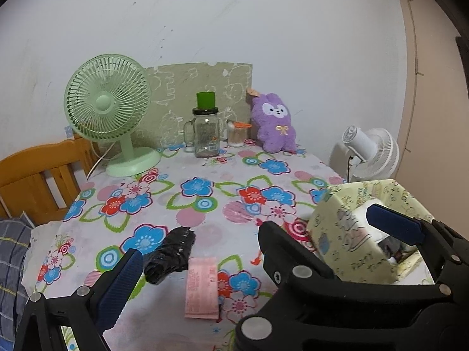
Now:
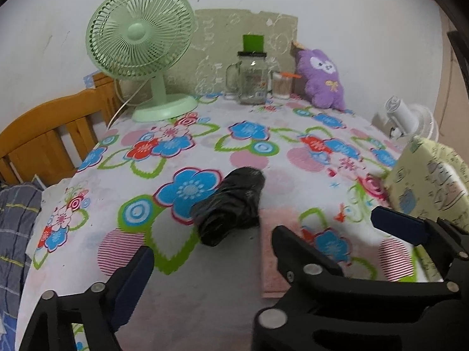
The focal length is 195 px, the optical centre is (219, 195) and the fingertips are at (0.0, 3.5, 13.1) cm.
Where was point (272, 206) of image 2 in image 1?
[200, 255]
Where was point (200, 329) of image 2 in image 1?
[145, 335]
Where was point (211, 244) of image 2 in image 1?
[153, 283]
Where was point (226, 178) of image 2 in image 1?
[167, 235]
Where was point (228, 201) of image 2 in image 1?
[158, 256]
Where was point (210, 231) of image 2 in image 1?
[148, 275]
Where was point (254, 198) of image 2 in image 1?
[184, 251]
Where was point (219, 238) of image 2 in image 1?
[155, 279]
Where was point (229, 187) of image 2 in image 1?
[167, 243]
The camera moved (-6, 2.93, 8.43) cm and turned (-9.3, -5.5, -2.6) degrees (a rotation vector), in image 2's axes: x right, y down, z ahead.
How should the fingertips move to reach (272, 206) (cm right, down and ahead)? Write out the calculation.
In image 1: (200, 255)
Lens distortion: small
Corrected for the turn = (200, 255) rotated by (9.3, 5.5, 2.6) degrees = (217, 221)
Parallax in x = 217 - 272 = -55 px
Pixels from centre = 217 - 219 = -2 px
Depth = (focal length × move right - pixels from centre × move ahead) / parallax = (195 × (-6) - (-2) × 8.43) / (-55) = (-1170 - (-16.86)) / (-55) = -1153.14 / (-55) = 21.0 cm
Right of the camera = (x - centre x) × depth / focal length = (272 - 219) × 21.0 / 195 = 5.7 cm
Down from the camera = (y - centre y) × depth / focal length = (206 - 195) × 21.0 / 195 = 1.2 cm
Offset = (right, down, depth) - fingertips = (5.7, 1.2, 21.0) - (0.0, 3.5, 13.1) = (5.7, -2.3, 7.9) cm
Between the fingers? no
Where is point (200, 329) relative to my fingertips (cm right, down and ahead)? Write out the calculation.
In image 1: (145, 335)
Lens distortion: too large to triangulate
Estimated depth ≈ 12.0 cm
Right of the camera ≈ -1.4 cm
Down from the camera ≈ 10.0 cm
Offset = (right, down, depth) - fingertips = (-1.4, 10.0, 12.0) - (0.0, 3.5, 13.1) = (-1.4, 6.5, -1.1) cm
Between the fingers? no
